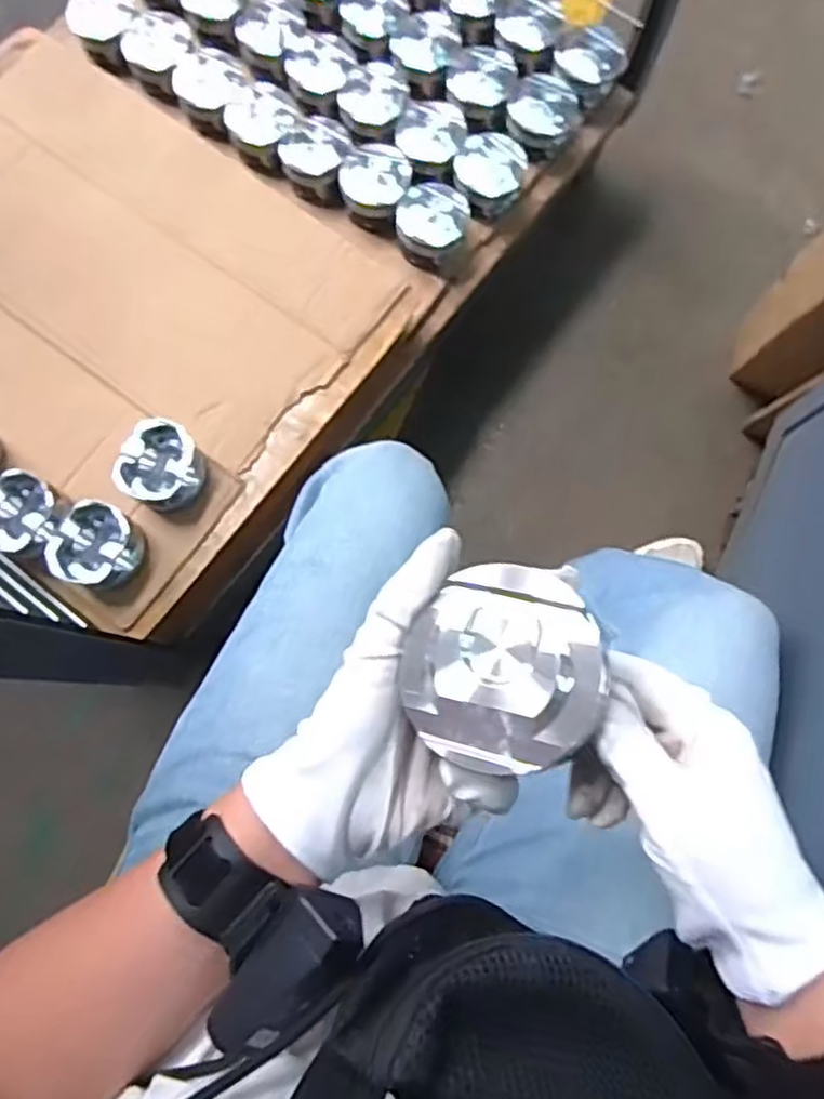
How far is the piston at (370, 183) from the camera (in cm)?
94.2
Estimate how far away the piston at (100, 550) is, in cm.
79.0
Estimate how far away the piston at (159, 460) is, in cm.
80.2
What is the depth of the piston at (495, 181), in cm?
93.8
